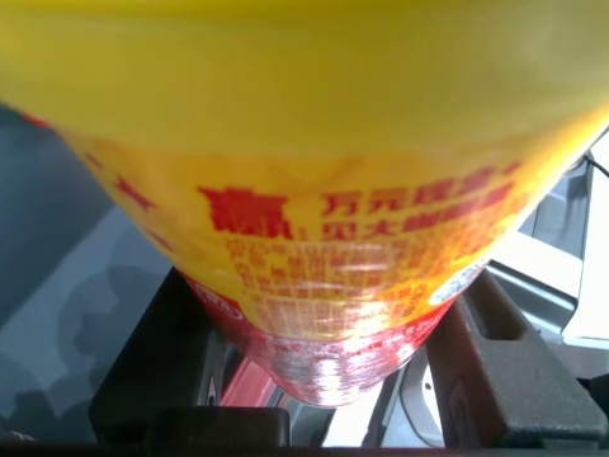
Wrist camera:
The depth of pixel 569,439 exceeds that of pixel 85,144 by 0.024 m.
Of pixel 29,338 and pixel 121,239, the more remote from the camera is pixel 121,239.
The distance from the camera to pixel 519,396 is 0.070 m.
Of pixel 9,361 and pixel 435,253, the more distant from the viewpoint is pixel 9,361.
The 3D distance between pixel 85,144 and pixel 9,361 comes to 0.257 m.
